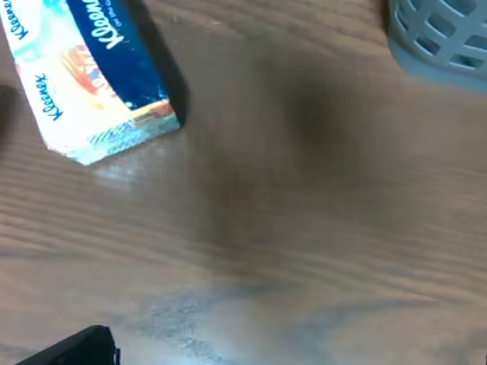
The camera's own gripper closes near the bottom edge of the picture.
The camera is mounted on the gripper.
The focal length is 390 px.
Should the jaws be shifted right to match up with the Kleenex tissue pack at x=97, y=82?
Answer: no
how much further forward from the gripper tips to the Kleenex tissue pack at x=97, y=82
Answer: 0.163 meters
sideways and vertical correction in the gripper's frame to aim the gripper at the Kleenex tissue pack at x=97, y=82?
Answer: 0.118 meters to the left, then 0.043 meters up
